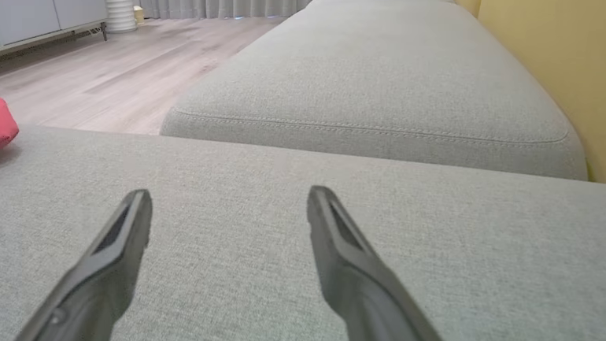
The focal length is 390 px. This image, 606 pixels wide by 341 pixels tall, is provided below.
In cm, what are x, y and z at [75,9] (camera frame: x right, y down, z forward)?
(-159.6, -115.3, 248.0)

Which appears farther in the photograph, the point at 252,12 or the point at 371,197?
the point at 252,12

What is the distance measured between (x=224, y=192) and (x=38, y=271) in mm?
127

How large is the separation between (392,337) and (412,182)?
0.242 metres

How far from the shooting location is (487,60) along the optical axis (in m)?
0.695

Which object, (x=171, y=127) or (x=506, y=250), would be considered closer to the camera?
(x=506, y=250)

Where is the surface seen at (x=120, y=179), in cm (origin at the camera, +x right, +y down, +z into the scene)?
(-14.4, 0.7, 28.6)

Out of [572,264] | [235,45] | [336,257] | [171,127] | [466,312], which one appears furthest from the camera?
[235,45]

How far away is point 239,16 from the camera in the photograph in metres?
3.695

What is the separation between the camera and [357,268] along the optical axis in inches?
3.19

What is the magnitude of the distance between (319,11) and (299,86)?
735 millimetres

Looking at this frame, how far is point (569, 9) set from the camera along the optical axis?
656 mm

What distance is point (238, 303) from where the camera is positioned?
0.181m

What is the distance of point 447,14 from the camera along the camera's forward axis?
43.58 inches

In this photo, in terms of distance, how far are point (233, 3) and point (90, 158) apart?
369.9cm

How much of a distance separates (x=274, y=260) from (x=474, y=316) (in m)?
0.093

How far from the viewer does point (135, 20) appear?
3.296 metres

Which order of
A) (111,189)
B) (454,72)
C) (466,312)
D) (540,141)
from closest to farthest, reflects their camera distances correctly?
(466,312)
(111,189)
(540,141)
(454,72)

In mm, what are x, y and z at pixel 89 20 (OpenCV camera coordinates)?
(-1571, -1120, 2627)

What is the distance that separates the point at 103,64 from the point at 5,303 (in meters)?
2.351

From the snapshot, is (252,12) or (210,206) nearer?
(210,206)

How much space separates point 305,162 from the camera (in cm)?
33.4

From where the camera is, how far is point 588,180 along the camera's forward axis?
515 millimetres
